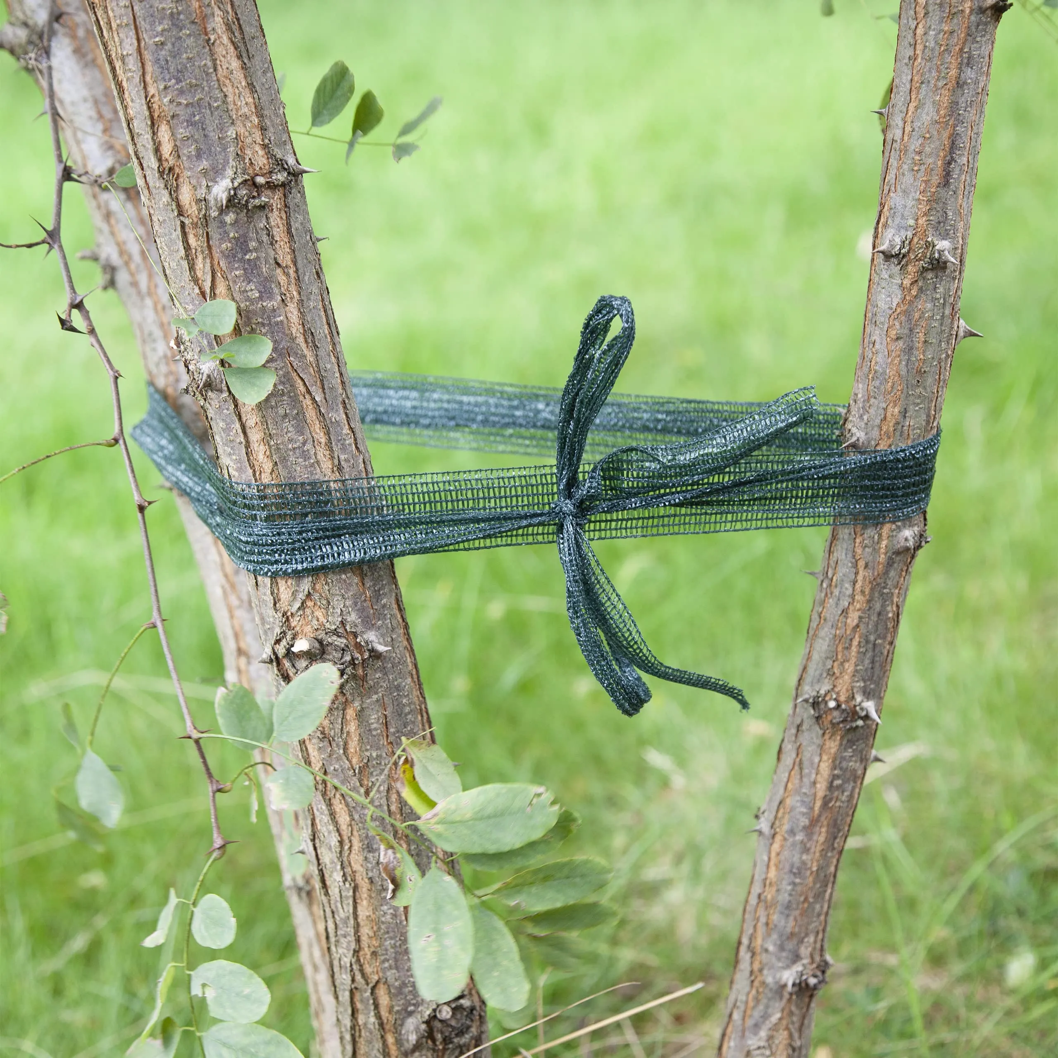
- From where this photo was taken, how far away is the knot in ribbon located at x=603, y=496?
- 54.7 cm
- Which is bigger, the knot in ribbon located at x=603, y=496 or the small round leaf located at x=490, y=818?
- the knot in ribbon
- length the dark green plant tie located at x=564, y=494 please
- 25.4 cm
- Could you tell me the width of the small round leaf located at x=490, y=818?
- 1.8 cm
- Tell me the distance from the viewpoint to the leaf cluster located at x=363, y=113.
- 56.2 cm
